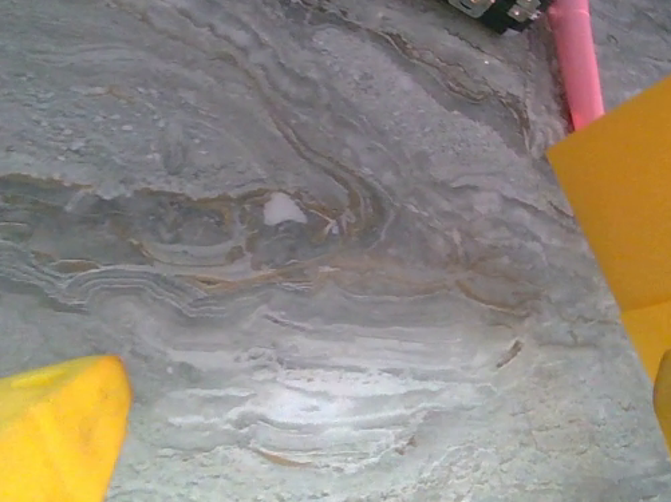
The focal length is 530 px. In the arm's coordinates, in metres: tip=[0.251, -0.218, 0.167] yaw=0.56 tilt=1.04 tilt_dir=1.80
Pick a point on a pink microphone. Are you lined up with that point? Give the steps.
Pink microphone: at (569, 18)
Spot straight below the gripper: (212, 434)
Error right in the image ~ 0.222 m
Error up in the image ~ 0.301 m
Image right, in the arm's axes = (cos(yaw), sin(yaw)) = (cos(0.56), sin(0.56)) = (0.847, 0.531)
Image up, in the arm's axes = (-sin(yaw), cos(yaw)) = (-0.531, 0.847)
Move = error right * image right + error up * image up = 0.222 * (0.847, 0.531) + 0.301 * (-0.531, 0.847) = (0.028, 0.373) m
Target = tip + move = (0.251, -0.218) + (0.028, 0.373) = (0.279, 0.155) m
Length of the move = sqrt(0.028**2 + 0.373**2) = 0.374 m
Lined up (within 0.02 m)? 0.374 >= 0.02, so no
